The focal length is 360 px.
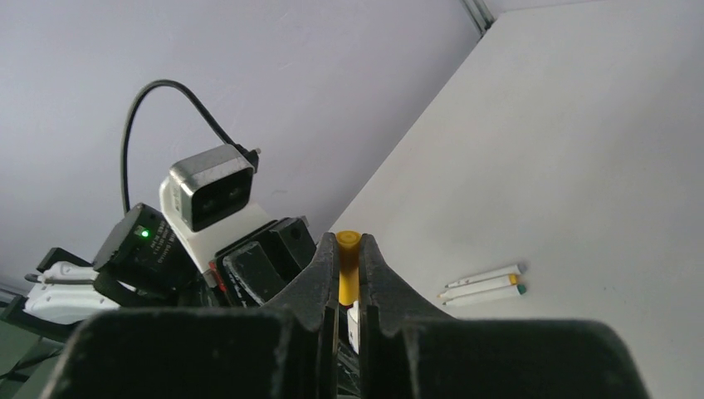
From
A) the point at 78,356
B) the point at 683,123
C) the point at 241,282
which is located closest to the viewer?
the point at 78,356

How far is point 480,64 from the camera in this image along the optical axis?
730 mm

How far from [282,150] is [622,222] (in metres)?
0.566

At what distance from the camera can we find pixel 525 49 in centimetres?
66.2

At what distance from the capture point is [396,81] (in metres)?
0.761

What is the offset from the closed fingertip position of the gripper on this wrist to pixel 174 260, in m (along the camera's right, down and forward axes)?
(-0.130, 0.028, 0.111)

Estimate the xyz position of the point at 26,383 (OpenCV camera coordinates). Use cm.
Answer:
(-64.1, 35.8, 69.4)

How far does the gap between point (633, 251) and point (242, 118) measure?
2.034ft

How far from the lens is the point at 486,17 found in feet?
2.580

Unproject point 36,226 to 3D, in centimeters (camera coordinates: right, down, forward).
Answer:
(-54.6, 4.6, 60.6)

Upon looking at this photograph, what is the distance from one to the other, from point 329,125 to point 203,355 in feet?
2.392

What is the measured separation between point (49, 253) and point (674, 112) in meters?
0.784

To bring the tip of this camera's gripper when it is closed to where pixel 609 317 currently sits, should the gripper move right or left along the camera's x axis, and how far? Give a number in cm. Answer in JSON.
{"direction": "right", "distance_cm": 26.0}

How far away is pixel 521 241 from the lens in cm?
46.7

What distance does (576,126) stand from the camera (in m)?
0.501

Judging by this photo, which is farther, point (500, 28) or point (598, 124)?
point (500, 28)

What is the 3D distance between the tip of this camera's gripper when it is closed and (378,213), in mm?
552

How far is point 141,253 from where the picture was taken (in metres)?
0.246

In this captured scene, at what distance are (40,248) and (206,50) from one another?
453 millimetres

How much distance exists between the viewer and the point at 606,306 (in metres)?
0.366

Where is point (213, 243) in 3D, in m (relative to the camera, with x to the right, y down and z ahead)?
(-0.087, 0.027, 0.221)

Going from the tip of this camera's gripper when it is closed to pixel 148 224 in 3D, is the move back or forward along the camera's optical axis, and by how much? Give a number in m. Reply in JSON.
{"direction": "forward", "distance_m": 0.103}

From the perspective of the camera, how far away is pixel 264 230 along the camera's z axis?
23.0cm

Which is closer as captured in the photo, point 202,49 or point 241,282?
point 241,282

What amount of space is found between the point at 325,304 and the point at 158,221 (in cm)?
22.5

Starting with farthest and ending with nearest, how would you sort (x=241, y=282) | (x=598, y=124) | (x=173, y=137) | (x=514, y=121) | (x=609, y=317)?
(x=173, y=137) → (x=514, y=121) → (x=598, y=124) → (x=609, y=317) → (x=241, y=282)
